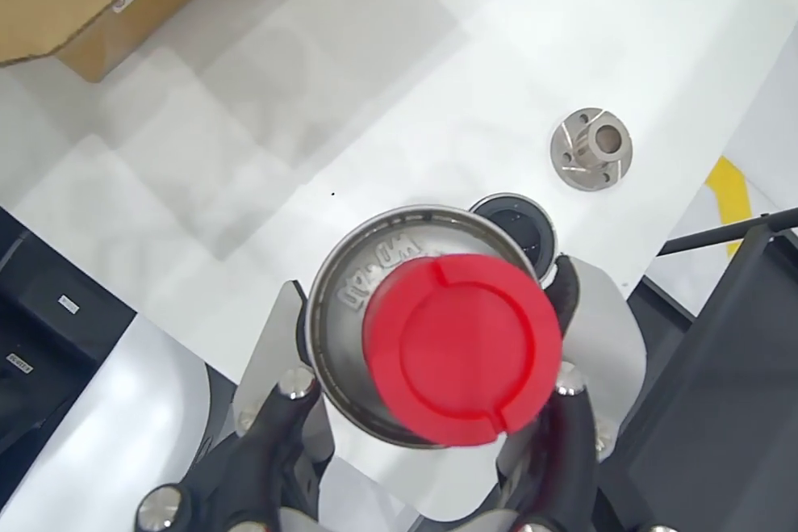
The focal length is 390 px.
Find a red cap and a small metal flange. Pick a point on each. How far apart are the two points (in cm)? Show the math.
Red cap: pixel (461, 347), depth ≈ 7.2 cm
Small metal flange: pixel (591, 146), depth ≈ 24.1 cm
Offset in the image plane ≈ 15.1 cm
Depth offset = 24.1 - 7.2 = 16.9 cm
Distance = sqrt(offset in the image plane^2 + depth offset^2) = sqrt(15.1^2 + 16.9^2) = 22.7 cm
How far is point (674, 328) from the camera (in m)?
0.91
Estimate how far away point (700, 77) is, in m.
0.27
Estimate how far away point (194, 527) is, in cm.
6.9
